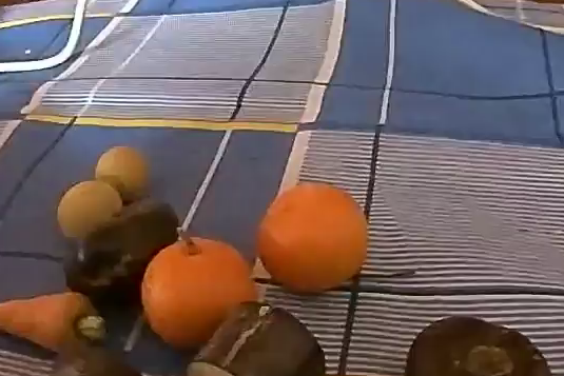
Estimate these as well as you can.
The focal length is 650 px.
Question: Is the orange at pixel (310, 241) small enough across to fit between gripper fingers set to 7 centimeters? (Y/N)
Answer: Y

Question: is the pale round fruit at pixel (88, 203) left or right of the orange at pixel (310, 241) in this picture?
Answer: Left

